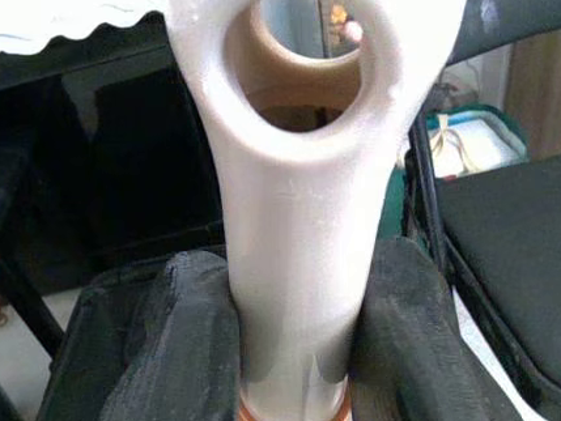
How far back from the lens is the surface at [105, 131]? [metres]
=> I'd estimate 0.91 meters.
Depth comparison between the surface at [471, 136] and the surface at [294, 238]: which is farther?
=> The surface at [471, 136], it's more distant.
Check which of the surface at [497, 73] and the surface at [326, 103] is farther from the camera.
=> The surface at [497, 73] is farther.
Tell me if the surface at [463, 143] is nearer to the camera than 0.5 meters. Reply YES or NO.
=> NO.
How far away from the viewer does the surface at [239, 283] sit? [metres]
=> Estimated at 0.08 meters.
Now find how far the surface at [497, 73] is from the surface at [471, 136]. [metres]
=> About 0.32 meters apart.
